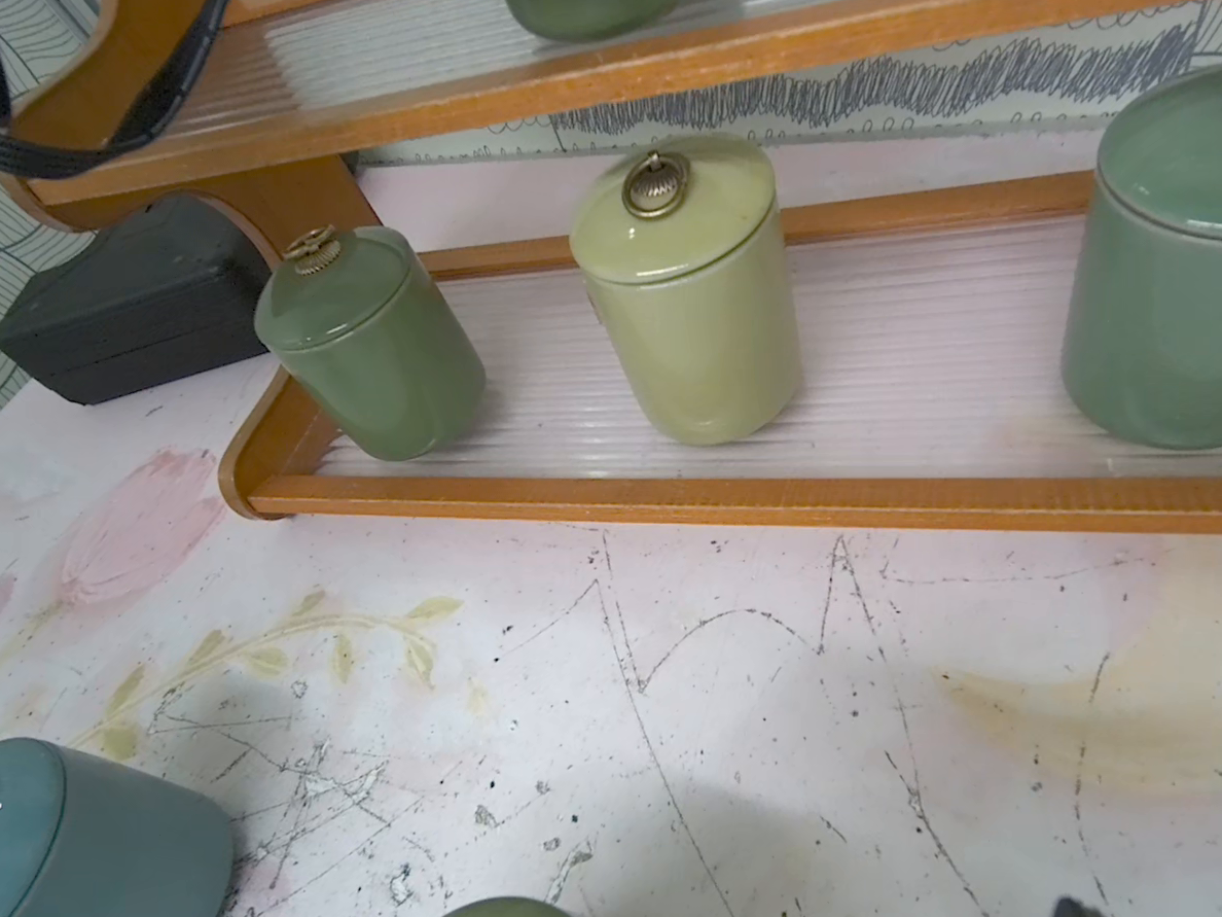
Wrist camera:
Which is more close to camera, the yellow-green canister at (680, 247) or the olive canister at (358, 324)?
The yellow-green canister

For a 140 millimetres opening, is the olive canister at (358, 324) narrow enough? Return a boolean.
True

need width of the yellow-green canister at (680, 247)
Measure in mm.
Approx. 74 millimetres

